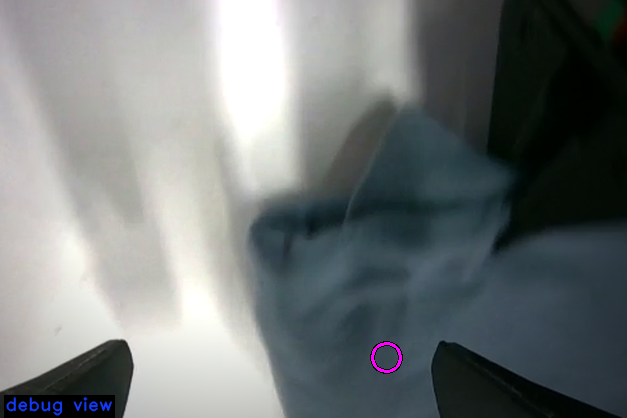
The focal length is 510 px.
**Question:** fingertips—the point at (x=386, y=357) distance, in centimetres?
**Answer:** 6.6 centimetres.

